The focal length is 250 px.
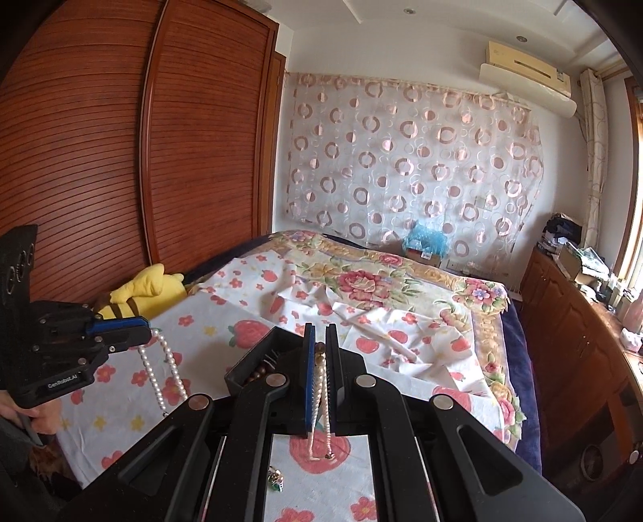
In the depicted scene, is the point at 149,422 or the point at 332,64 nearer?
the point at 149,422

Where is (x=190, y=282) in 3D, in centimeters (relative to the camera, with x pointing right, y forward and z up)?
(-54.1, 93.4, -4.7)

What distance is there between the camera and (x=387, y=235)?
2.106 meters

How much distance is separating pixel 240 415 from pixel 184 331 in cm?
44.1

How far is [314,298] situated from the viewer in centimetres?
103.0

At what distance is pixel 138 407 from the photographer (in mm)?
254

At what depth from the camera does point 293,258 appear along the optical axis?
1.286 metres

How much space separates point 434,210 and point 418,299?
1.108 meters

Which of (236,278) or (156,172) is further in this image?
(236,278)

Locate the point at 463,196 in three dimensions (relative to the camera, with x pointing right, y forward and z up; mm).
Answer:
(1154, 1692, 602)

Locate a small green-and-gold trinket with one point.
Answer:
[277,482]

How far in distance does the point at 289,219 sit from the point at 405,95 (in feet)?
5.304

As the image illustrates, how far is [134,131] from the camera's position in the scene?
604mm

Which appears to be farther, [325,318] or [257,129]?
[257,129]

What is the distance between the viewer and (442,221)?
1.865 metres

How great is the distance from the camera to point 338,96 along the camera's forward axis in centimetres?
175.4

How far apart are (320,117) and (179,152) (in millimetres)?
1508

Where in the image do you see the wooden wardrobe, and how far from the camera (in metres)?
[120,160], 0.601 metres

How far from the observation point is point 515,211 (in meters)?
1.488
